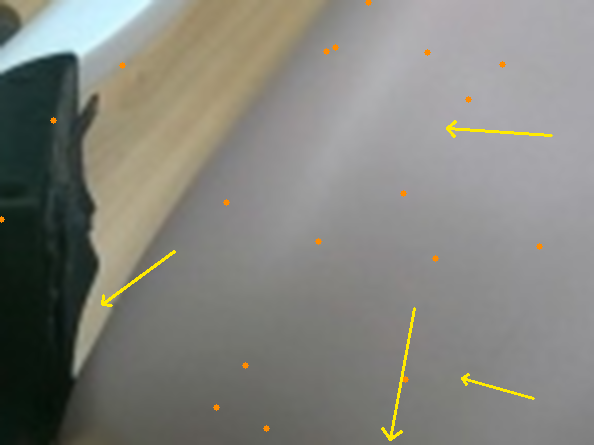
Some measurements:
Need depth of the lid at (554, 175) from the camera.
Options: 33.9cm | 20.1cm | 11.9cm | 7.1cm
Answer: 7.1cm
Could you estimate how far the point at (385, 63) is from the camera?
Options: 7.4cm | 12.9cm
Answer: 7.4cm
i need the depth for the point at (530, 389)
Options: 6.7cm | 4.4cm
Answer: 6.7cm
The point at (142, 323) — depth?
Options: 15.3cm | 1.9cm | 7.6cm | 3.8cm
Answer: 7.6cm
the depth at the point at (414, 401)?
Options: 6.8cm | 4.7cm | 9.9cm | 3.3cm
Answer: 6.8cm
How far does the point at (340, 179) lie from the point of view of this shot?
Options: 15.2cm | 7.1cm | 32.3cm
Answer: 7.1cm
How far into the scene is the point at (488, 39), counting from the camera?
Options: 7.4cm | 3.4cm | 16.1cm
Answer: 7.4cm
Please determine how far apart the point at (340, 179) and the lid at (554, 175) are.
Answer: 1.6cm
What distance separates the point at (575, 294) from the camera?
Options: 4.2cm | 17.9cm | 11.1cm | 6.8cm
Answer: 6.8cm
